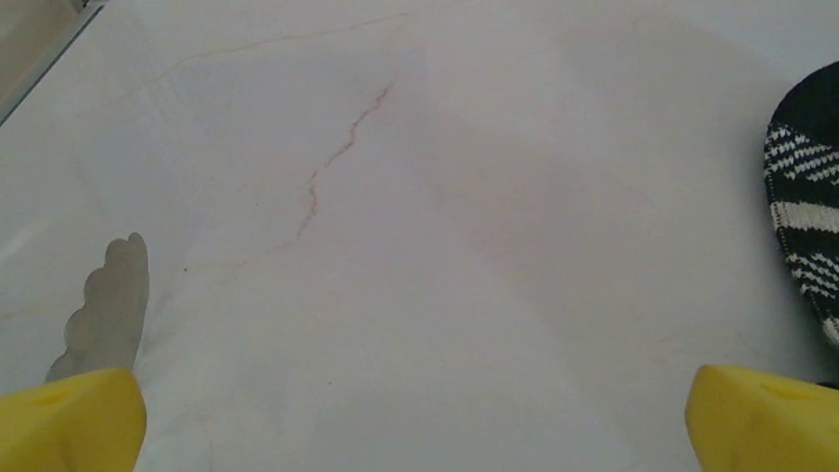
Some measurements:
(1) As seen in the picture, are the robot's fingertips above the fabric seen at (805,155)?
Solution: No.
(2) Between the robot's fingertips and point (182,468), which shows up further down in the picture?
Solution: Point (182,468).
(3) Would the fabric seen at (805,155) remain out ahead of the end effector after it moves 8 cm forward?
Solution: Yes.
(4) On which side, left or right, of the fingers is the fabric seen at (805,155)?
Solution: Right.
